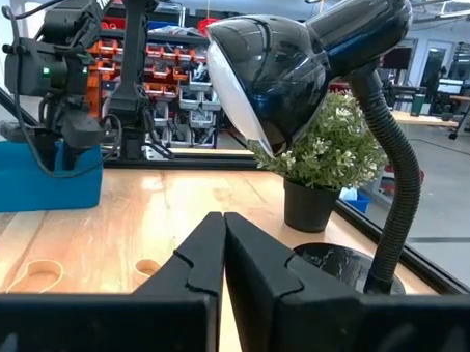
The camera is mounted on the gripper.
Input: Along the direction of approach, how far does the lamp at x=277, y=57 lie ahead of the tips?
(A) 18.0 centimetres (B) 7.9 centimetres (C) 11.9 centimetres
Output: A
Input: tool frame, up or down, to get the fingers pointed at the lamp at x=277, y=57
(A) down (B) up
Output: B
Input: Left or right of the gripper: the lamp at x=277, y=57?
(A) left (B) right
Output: B
